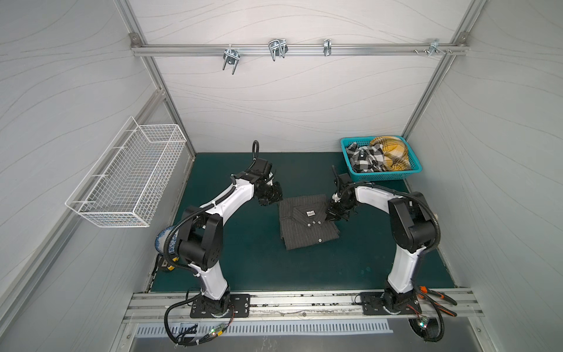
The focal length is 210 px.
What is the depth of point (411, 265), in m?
0.578
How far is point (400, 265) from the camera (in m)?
0.611
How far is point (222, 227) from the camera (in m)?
0.488
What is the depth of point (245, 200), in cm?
63.1
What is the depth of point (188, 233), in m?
0.485
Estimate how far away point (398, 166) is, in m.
1.075
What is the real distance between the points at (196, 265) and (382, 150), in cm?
100.0
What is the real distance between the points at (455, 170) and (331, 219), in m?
0.524
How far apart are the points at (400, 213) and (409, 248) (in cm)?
8.8
